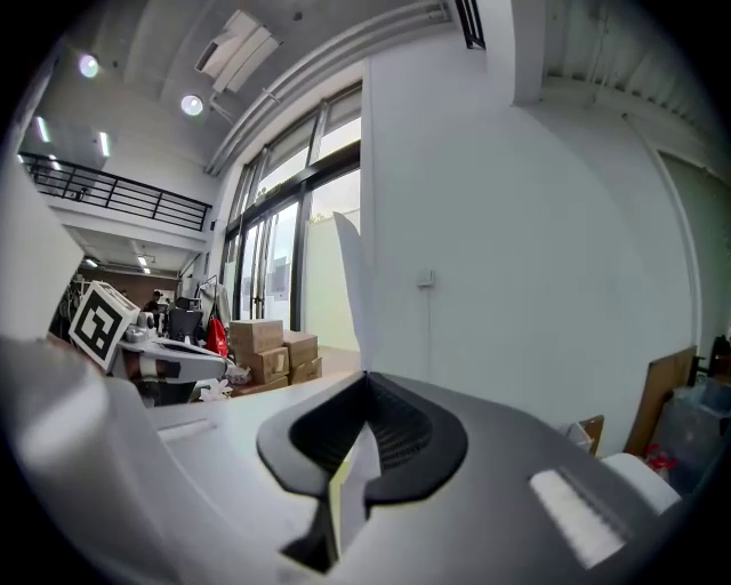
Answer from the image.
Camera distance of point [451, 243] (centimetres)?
77 centimetres
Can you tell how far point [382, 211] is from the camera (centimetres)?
98 centimetres
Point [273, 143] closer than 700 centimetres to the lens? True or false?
true
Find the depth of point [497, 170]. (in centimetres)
67 centimetres
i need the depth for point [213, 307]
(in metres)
2.10 metres
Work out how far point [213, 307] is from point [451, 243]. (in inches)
123 inches
